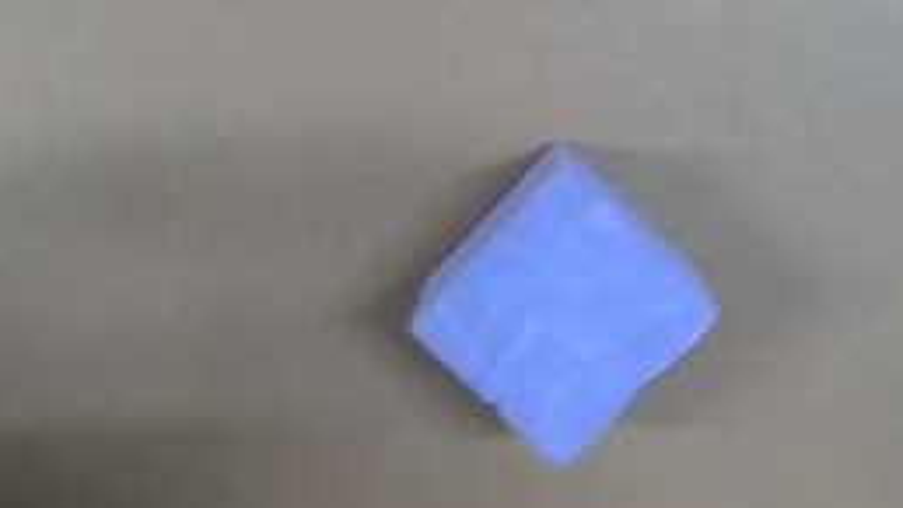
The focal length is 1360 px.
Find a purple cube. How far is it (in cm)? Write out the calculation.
Position in the image: (561, 303)
Edges: (479, 393), (644, 222)
Size in the image = √((644 - 479)² + (393 - 222)²) = 238 px
True size ≈ 6.3 cm
Distance = focal length × true size / size in the image = 1360 × 6.3 / 238 = 36.0 cm
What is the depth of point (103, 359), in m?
0.428
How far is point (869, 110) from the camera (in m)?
0.392
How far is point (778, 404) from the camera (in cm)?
41.9
